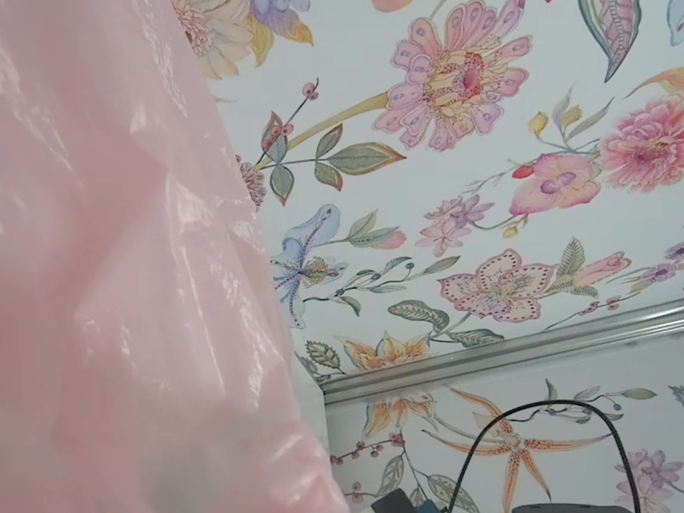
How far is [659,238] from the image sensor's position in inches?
31.43

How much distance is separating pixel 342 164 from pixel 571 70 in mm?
229

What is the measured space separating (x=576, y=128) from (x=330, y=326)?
403 mm

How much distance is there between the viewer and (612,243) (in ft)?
2.607

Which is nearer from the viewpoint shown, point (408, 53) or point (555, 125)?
point (408, 53)

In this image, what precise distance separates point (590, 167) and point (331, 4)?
36.4 centimetres

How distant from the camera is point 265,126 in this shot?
1.891 feet

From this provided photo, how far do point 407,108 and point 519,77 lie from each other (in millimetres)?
106

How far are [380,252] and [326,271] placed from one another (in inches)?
3.06

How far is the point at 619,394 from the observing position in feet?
2.858

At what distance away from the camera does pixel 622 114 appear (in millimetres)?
648

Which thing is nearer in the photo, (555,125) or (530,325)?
(555,125)

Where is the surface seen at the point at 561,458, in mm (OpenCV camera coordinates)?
(310, 282, 837)

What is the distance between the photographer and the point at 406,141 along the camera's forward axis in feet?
2.057

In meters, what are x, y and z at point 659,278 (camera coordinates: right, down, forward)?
(0.429, 0.038, 0.861)

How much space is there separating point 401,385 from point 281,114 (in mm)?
541

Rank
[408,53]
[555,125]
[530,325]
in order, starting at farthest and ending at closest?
[530,325], [555,125], [408,53]

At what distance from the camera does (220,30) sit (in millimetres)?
491

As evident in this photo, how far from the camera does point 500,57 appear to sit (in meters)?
0.573

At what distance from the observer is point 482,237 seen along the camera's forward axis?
758mm

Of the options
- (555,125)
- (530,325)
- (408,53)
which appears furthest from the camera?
(530,325)

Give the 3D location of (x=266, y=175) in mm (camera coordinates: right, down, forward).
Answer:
(-93, -85, 624)
